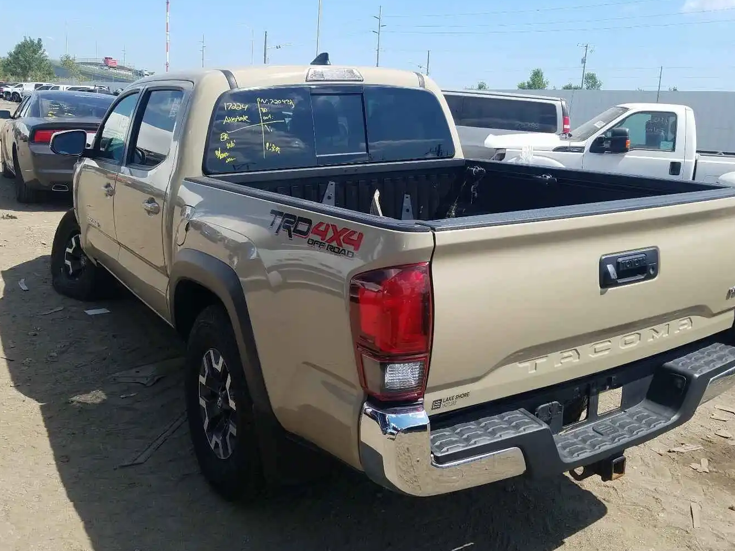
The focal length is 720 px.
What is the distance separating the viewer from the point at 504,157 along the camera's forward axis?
10.8 meters

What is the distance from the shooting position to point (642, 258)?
272 cm

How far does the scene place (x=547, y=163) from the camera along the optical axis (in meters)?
9.73

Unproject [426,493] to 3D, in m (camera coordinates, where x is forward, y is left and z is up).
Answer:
(2.33, -0.19, -0.71)

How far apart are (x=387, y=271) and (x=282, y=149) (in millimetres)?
2034

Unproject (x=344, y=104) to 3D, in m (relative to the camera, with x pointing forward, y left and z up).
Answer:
(4.28, 0.14, 1.02)

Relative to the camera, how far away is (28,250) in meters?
8.34

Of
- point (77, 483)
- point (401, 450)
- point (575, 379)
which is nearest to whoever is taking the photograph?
point (401, 450)

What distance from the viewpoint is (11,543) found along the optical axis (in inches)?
122

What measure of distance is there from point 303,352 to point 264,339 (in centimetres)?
30

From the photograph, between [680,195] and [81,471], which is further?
[81,471]

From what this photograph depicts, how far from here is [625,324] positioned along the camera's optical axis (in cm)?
277

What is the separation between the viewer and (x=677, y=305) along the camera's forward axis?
2922 millimetres

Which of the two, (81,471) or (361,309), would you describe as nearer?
(361,309)

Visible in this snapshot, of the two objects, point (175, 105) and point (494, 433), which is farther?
point (175, 105)

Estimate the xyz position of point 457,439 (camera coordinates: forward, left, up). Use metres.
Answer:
(2.39, -0.30, -0.55)

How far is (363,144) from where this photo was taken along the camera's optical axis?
436 cm

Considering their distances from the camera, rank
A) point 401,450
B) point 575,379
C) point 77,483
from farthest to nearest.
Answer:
point 77,483 → point 575,379 → point 401,450

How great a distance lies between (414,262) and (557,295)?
618 millimetres

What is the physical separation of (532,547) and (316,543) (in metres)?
0.95

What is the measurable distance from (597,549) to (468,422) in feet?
3.75

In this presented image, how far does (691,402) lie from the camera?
9.56ft

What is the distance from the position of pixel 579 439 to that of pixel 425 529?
93cm
